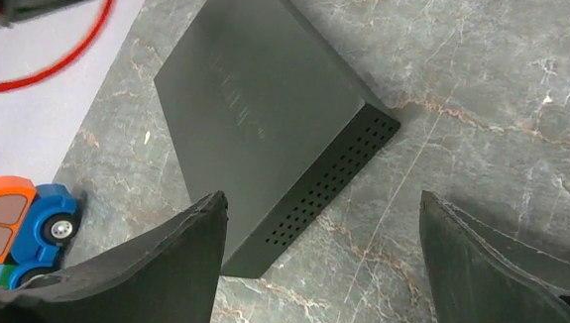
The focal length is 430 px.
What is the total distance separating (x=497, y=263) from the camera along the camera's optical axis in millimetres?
81

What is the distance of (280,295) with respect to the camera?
0.191 meters

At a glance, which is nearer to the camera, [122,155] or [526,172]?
[526,172]

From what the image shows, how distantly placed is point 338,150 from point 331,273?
5.1 cm

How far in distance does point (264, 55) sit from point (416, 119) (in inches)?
3.21

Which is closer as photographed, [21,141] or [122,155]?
[122,155]

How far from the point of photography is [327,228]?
0.598 feet

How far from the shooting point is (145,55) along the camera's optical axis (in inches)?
15.10

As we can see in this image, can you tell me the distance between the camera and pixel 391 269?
0.155 metres

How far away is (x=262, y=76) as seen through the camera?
0.203m

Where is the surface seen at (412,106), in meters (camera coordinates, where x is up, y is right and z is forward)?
(0.022, 0.051, 0.167)

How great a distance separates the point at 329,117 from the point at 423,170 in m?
0.041

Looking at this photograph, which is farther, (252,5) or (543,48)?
(252,5)

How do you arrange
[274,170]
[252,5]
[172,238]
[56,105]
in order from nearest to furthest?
[172,238] → [274,170] → [252,5] → [56,105]

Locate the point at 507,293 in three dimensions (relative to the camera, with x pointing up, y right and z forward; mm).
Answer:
(-24, 40, 73)

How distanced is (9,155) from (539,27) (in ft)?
1.743

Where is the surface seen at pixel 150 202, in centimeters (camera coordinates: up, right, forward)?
(-2.8, -9.1, 30.1)

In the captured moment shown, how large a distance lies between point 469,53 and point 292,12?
9.0cm

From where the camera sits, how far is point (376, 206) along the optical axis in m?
0.167

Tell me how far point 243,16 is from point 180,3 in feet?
0.515

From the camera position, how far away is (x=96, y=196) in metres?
0.369

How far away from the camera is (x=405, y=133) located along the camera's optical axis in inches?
6.55

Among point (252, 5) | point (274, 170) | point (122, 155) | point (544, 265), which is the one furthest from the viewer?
point (122, 155)
